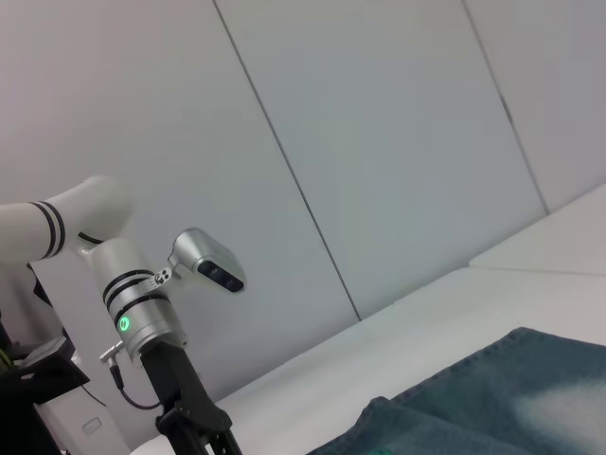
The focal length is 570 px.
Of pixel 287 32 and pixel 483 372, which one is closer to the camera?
pixel 483 372

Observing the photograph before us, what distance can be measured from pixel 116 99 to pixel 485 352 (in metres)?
0.586

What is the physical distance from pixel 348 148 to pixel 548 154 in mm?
359

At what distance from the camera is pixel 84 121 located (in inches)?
31.44

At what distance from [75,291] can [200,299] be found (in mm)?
170

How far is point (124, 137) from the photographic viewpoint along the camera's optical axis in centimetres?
81.2

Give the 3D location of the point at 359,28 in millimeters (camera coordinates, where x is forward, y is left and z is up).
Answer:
(899, -79, 311)

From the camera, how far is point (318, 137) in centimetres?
88.4

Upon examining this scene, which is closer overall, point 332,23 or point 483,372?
point 483,372

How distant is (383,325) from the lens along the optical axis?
824mm

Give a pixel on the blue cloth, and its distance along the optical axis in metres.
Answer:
(492,399), 0.498 metres

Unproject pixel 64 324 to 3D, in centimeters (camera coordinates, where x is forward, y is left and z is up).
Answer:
(79.7, 33.5, -13.2)

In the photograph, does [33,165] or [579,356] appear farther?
[33,165]

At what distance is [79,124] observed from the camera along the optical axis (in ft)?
2.613

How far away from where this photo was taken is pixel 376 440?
0.497 meters

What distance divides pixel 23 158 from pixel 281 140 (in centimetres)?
35.7

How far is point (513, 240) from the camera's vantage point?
943 mm

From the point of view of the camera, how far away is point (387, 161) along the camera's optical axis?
91.4cm
